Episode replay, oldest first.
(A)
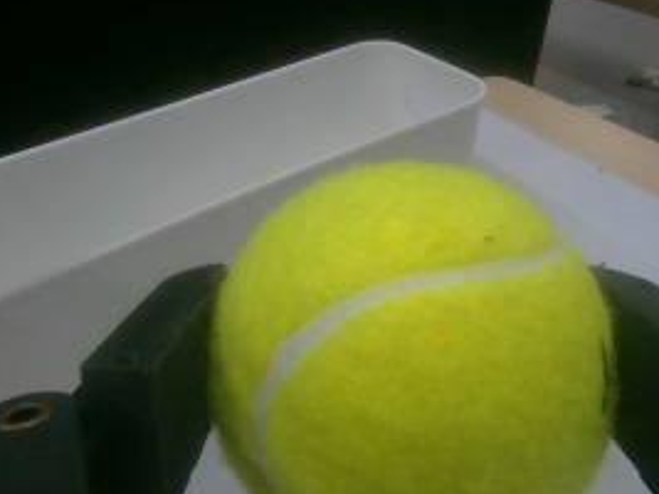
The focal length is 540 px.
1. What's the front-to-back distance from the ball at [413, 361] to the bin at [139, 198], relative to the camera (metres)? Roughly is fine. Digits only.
0.22
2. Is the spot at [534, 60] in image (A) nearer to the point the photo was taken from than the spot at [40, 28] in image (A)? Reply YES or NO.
NO
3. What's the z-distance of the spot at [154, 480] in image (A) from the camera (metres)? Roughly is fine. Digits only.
0.07
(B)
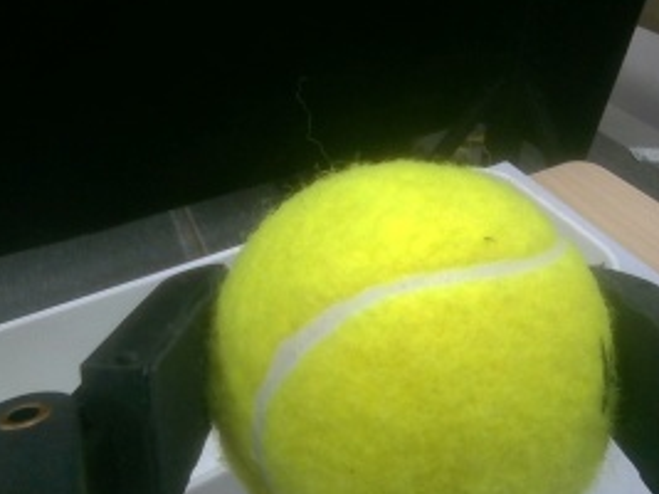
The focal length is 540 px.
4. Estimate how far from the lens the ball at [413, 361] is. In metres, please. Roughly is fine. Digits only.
0.07
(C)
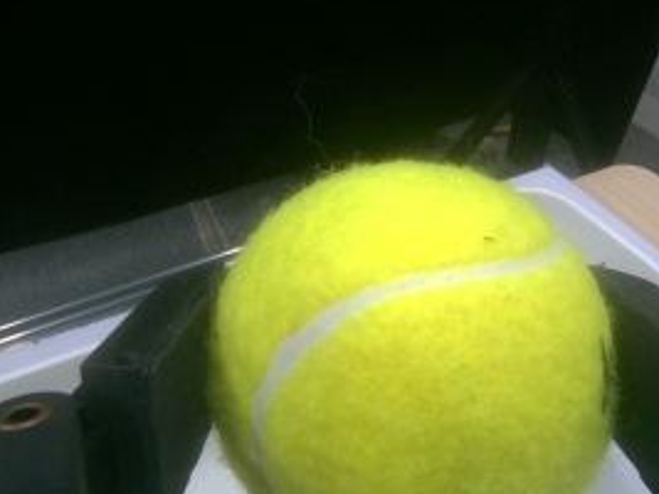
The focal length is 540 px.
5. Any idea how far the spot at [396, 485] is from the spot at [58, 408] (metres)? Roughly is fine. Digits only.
0.04
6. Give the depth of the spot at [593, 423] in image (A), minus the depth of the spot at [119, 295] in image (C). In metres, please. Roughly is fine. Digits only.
-1.16
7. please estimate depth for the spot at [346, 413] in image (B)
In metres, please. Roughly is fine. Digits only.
0.07
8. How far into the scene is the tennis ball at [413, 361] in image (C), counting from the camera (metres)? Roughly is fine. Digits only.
0.07
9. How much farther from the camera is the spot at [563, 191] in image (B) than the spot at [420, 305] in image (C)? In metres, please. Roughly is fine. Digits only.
0.39
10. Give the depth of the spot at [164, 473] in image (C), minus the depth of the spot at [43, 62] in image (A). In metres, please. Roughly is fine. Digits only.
-0.93
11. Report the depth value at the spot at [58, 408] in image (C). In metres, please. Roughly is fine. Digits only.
0.06
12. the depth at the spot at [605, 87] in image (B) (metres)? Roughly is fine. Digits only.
1.23
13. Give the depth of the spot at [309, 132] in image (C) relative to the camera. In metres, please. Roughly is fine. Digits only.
1.25
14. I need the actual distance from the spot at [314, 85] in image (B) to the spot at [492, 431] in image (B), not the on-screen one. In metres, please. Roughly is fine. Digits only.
1.21
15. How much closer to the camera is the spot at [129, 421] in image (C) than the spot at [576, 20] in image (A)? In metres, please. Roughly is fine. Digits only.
2.34
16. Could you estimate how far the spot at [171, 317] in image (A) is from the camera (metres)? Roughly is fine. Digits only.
0.08
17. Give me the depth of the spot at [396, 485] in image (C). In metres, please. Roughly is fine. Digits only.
0.07
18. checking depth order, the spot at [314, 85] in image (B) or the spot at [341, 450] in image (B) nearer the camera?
spot at [341, 450] in image (B)
